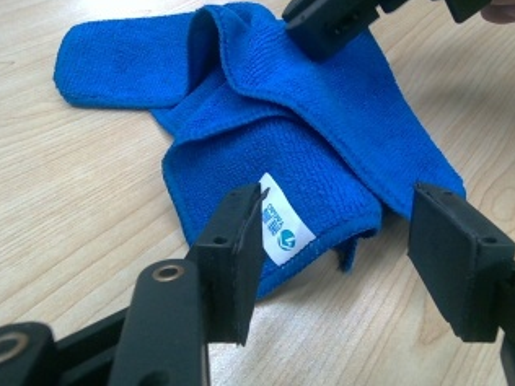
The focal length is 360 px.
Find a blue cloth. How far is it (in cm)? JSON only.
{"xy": [263, 111], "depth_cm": 14.3}
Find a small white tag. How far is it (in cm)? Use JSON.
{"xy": [286, 233], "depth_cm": 13.4}
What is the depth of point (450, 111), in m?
0.220
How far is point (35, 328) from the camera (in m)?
0.055
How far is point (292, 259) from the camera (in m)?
0.133
